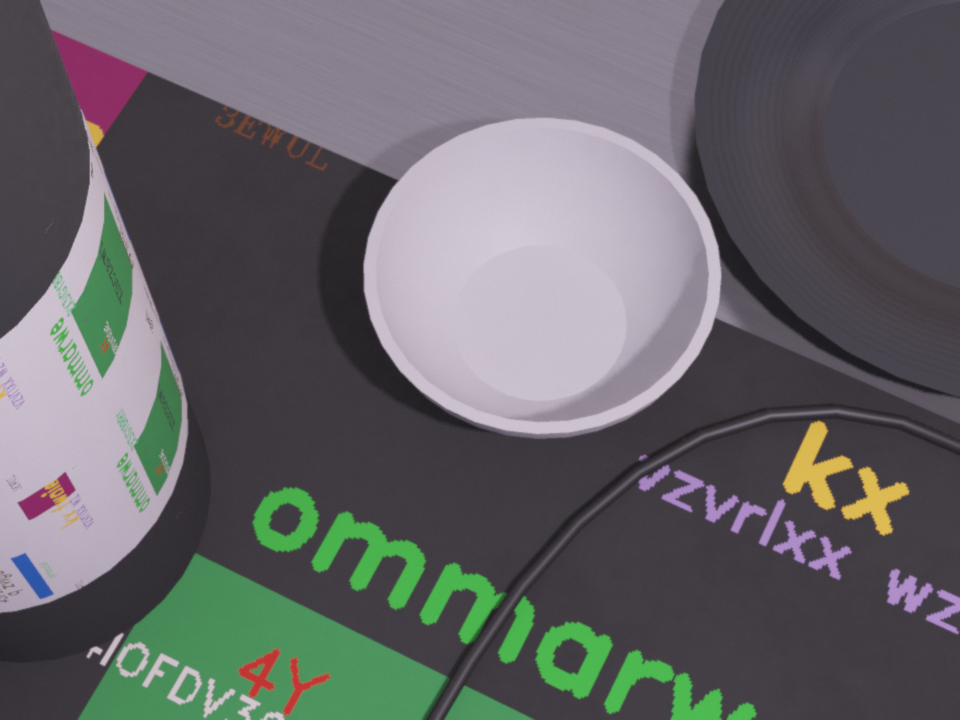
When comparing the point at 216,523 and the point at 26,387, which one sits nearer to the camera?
the point at 26,387

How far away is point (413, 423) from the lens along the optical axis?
484mm

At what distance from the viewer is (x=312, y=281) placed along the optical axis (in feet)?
1.648

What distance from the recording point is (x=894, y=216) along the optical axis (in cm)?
50.4

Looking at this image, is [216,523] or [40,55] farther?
[216,523]

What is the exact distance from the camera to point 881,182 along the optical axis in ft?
1.669

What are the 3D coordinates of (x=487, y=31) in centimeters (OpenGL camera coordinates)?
(0.2, 9.5, -53.8)

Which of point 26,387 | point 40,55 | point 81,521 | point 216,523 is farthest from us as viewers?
point 216,523

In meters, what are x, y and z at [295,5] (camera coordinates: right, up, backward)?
(-0.054, 0.103, -0.542)

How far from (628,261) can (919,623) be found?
0.120 meters

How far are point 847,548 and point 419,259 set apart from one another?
132 mm

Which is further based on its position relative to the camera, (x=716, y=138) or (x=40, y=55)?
(x=716, y=138)

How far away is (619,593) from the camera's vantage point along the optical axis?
1.522 ft

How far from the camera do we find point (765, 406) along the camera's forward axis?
1.592ft

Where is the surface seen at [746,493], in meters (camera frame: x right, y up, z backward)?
(0.068, -0.034, -0.475)

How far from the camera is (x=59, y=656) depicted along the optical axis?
17.99 inches

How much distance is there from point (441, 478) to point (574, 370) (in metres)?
0.045

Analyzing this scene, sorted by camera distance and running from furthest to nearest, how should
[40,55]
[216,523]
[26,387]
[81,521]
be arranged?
[216,523] > [81,521] > [26,387] > [40,55]

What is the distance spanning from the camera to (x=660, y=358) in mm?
474

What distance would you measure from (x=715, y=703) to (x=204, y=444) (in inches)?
5.69

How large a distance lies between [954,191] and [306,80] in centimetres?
18.4

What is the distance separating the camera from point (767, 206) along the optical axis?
0.496 meters

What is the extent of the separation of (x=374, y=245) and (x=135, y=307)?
102 mm
